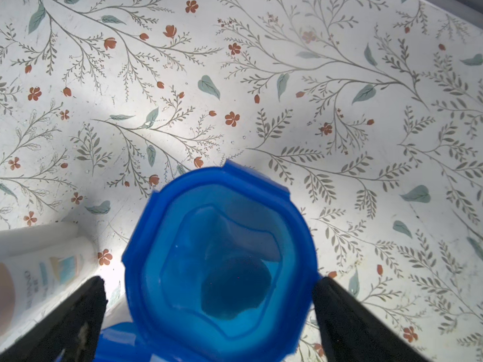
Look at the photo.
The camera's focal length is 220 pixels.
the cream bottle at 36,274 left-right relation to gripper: left
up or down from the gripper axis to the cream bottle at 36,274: down
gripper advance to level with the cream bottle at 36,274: 44 millimetres
